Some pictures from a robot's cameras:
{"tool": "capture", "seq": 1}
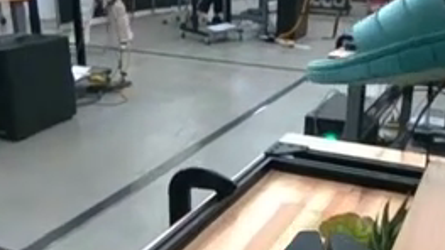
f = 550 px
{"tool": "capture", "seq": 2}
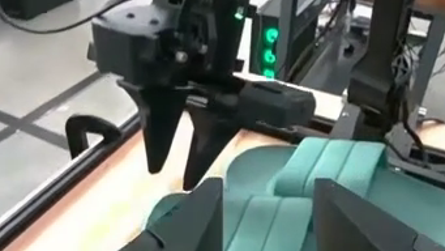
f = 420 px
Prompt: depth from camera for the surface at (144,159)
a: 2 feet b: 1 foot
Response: a

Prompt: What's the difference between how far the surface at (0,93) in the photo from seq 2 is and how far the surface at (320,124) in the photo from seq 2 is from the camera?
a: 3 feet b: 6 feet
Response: b

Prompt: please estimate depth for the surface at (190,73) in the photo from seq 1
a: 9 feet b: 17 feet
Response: b

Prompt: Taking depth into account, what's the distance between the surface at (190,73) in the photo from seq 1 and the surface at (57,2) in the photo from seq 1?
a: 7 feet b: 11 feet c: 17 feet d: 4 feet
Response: d

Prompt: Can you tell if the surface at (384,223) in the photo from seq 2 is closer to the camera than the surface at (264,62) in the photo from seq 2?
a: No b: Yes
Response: b

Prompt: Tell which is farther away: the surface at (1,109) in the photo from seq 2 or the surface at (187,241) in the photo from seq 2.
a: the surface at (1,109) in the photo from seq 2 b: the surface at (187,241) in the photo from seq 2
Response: a

